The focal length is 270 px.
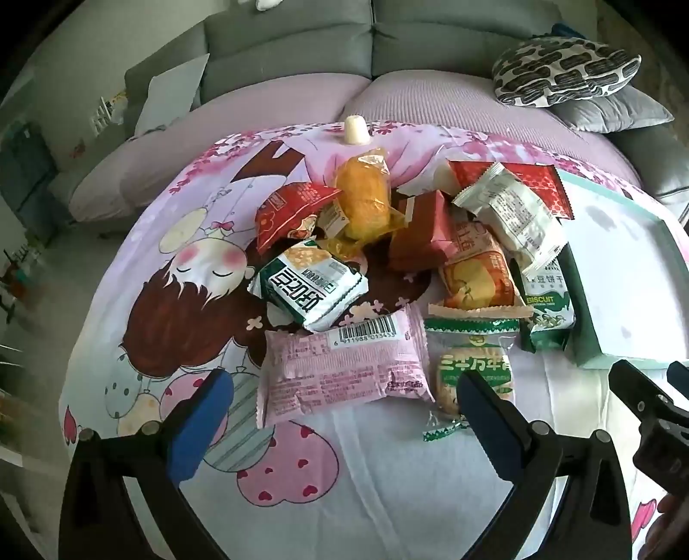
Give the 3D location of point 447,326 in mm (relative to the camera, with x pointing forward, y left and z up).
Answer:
(159, -66, -19)

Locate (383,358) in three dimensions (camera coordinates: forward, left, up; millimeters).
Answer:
(132, -21, -32)

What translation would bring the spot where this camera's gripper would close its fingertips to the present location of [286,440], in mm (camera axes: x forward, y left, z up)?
(10, 34, -52)

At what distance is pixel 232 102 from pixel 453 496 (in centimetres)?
96.5

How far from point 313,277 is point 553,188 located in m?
0.224

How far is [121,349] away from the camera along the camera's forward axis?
18.1 cm

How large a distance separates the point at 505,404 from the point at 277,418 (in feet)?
0.377

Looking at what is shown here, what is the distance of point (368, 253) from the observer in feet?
0.696

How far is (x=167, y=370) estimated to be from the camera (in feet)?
0.558

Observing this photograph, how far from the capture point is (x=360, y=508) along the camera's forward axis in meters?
0.115

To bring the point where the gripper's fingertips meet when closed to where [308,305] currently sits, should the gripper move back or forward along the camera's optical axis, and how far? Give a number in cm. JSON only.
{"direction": "forward", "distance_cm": 3.3}

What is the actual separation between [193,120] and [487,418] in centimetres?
95.2

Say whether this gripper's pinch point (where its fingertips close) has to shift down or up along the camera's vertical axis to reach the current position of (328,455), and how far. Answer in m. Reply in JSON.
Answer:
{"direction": "down", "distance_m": 0.057}

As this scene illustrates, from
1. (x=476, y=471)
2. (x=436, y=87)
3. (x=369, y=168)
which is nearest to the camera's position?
(x=476, y=471)

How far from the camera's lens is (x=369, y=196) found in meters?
0.186

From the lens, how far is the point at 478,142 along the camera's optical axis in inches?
11.34

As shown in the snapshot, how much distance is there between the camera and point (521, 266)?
155mm

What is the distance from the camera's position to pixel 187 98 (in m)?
0.742

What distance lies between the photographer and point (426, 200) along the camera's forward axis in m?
0.185

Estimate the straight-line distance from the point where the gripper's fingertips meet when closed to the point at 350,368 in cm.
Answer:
0.4

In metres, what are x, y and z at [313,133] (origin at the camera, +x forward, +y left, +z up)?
(0.342, 0.044, 0.246)

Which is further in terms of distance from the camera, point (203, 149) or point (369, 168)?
point (203, 149)

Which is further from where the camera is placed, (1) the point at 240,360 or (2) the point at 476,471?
(1) the point at 240,360

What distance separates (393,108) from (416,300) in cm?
41.2

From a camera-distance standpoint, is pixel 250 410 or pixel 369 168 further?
pixel 369 168

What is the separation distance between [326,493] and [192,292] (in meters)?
0.192

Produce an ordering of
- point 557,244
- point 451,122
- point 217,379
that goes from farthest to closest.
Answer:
point 451,122 > point 557,244 > point 217,379
